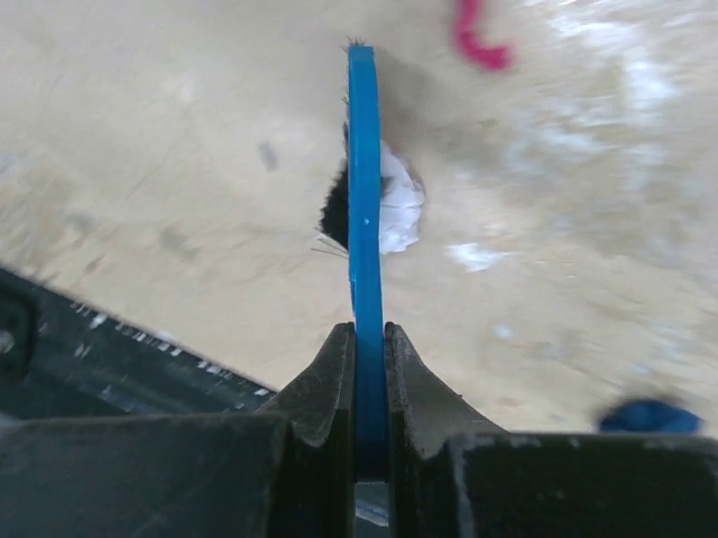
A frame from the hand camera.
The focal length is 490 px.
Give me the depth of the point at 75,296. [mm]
approximately 302 mm
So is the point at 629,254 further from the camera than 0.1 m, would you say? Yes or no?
yes
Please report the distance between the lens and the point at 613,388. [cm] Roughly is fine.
approximately 26 cm
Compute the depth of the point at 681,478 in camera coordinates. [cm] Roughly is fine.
approximately 3 cm
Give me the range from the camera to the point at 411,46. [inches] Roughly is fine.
approximately 8 in
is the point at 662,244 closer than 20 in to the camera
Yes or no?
yes
